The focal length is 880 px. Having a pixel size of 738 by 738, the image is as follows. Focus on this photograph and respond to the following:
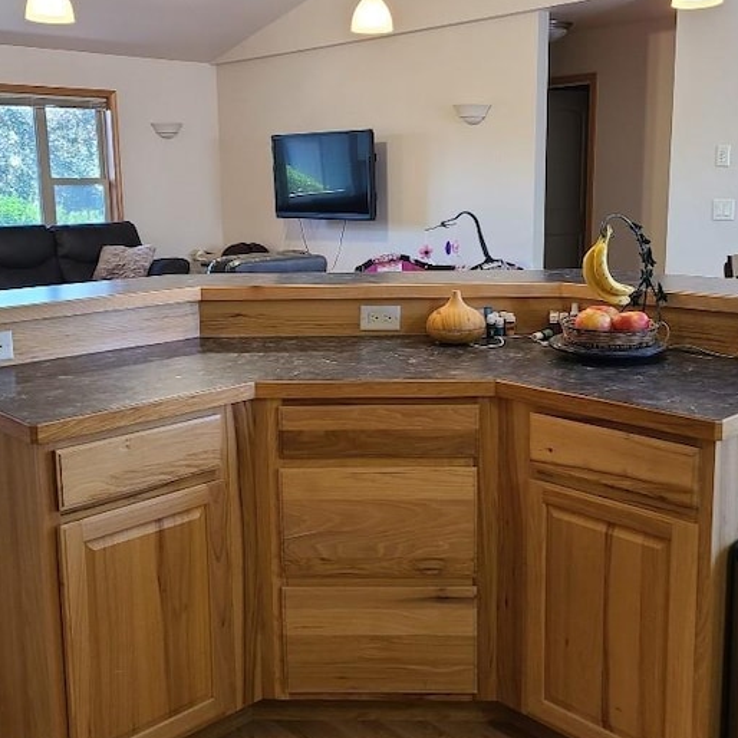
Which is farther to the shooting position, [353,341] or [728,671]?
[353,341]

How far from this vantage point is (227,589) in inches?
79.3

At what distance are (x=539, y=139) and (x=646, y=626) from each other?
4240mm

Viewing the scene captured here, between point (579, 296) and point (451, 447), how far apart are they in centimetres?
71

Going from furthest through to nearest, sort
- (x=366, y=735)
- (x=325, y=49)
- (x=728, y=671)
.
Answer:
(x=325, y=49) → (x=366, y=735) → (x=728, y=671)

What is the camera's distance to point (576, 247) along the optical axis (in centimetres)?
705

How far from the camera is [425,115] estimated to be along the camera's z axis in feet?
20.0

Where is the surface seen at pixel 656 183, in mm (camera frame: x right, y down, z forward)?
(2004, -1295, 6113)

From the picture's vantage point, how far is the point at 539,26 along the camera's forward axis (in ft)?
17.5

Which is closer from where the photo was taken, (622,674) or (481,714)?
(622,674)

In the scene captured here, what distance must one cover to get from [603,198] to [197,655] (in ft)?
17.5

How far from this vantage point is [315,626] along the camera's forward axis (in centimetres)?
210

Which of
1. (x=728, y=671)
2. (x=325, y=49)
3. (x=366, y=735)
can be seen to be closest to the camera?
(x=728, y=671)

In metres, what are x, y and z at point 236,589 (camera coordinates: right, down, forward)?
(-0.30, 0.50, 2.04)

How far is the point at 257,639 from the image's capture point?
82.9 inches

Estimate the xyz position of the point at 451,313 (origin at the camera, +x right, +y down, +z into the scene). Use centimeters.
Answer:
(22, -15, 232)

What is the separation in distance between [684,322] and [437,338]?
0.63 m

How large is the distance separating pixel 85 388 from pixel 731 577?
137 cm

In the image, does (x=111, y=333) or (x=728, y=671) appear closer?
(x=728, y=671)

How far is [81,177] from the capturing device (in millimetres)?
7144

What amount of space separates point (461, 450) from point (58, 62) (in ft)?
19.9

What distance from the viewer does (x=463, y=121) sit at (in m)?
5.87

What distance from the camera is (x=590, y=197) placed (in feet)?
21.5
